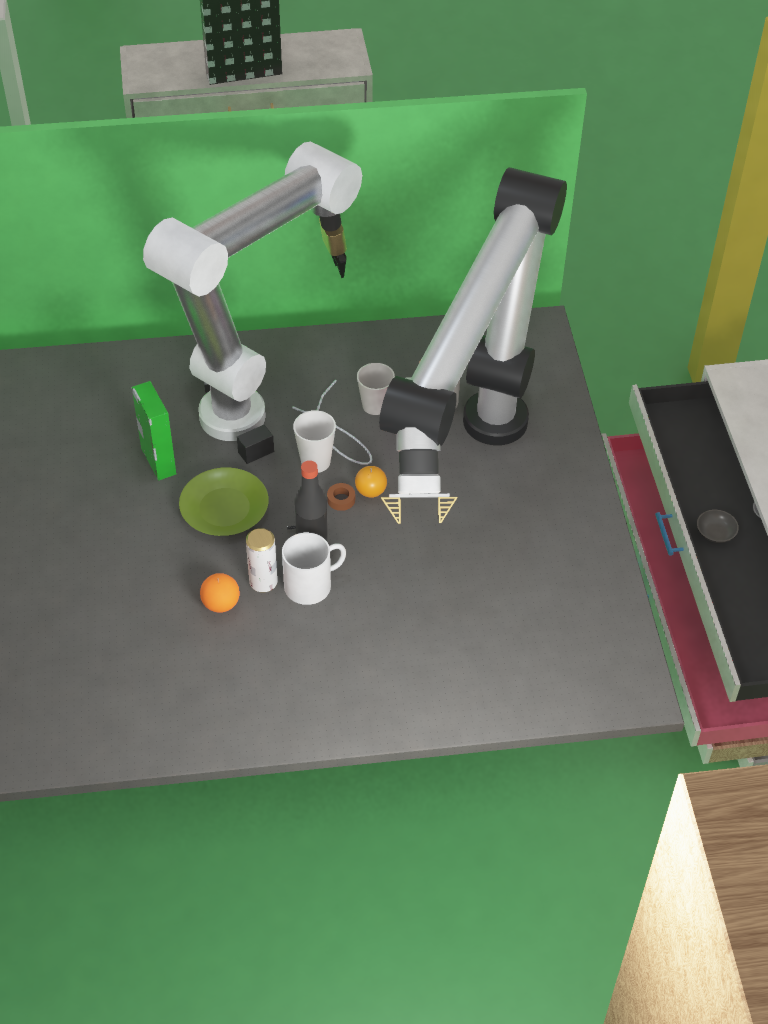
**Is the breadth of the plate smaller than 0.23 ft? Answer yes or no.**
No

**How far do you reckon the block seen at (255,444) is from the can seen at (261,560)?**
Around 1.1 ft

